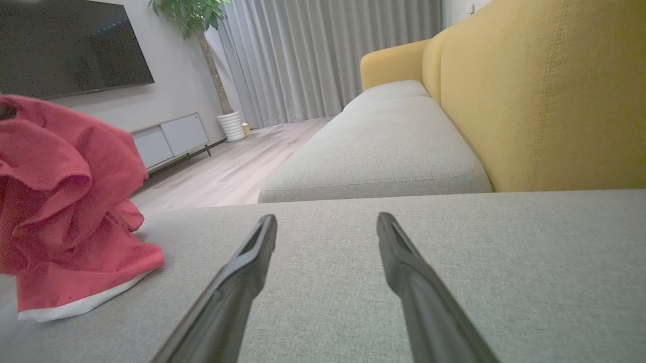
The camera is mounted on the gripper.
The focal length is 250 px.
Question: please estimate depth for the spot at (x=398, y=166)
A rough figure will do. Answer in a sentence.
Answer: The range from the camera to the spot at (x=398, y=166) is 0.6 metres.

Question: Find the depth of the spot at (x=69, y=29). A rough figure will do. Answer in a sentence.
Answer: The photo places the spot at (x=69, y=29) at a depth of 1.8 metres.

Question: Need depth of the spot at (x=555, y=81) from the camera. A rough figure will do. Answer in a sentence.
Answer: The depth at the spot at (x=555, y=81) is 0.3 metres.

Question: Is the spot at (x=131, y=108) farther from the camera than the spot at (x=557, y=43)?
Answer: Yes

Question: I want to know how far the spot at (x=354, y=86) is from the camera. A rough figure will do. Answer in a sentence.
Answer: Along the camera's viewing axis, the spot at (x=354, y=86) is 3.4 metres out.

